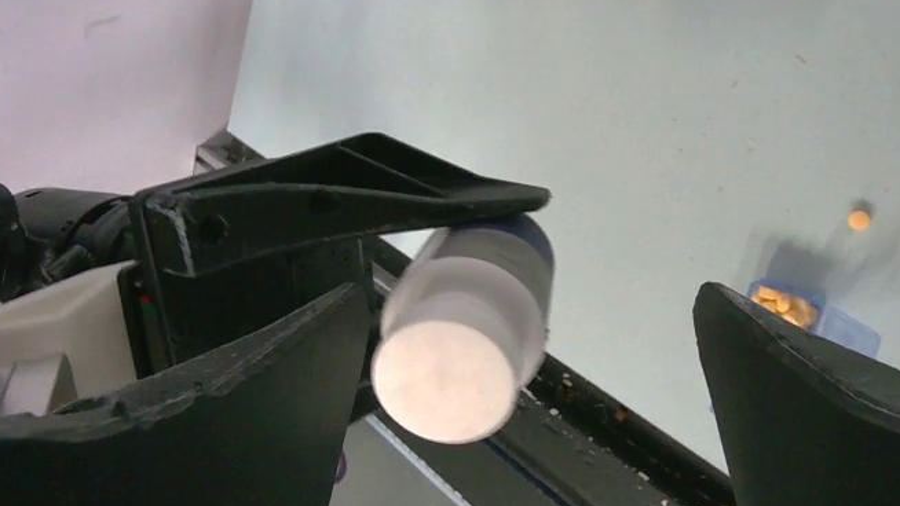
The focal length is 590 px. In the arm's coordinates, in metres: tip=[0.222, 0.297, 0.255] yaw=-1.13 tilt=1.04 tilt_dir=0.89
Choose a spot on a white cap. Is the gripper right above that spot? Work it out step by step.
White cap: at (445, 377)
Where the gripper would land: (774, 259)
Gap right in the image ~ -0.020 m
Gap up in the image ~ -0.021 m
Image right, in the arm's axes = (cos(yaw), sin(yaw)) = (cos(-1.13), sin(-1.13)) = (0.427, -0.904)
Image up, in the arm's axes = (-sin(yaw), cos(yaw)) = (0.904, 0.427)
Move = gap right * image right + gap up * image up = -0.020 * (0.427, -0.904) + (-0.021) * (0.904, 0.427) = (-0.028, 0.009) m
New position = tip + move = (0.222, 0.297) + (-0.028, 0.009) = (0.194, 0.306) m
Distance to move = sqrt((-0.028)**2 + 0.009**2) = 0.029 m
Lined up (within 0.02 m)? 0.029 >= 0.02, so no
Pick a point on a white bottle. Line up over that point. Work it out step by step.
White bottle: at (465, 311)
Where the gripper would land: (774, 259)
Gap right in the image ~ -0.016 m
Gap up in the image ~ -0.004 m
Image right, in the arm's axes = (cos(yaw), sin(yaw)) = (cos(-1.13), sin(-1.13)) = (0.427, -0.904)
Image up, in the arm's axes = (-sin(yaw), cos(yaw)) = (0.904, 0.427)
Move = gap right * image right + gap up * image up = -0.016 * (0.427, -0.904) + (-0.004) * (0.904, 0.427) = (-0.010, 0.013) m
New position = tip + move = (0.222, 0.297) + (-0.010, 0.013) = (0.212, 0.310) m
Distance to move = sqrt((-0.010)**2 + 0.013**2) = 0.016 m
Lined up already (within 0.02 m)? 0.016 < 0.02, so yes
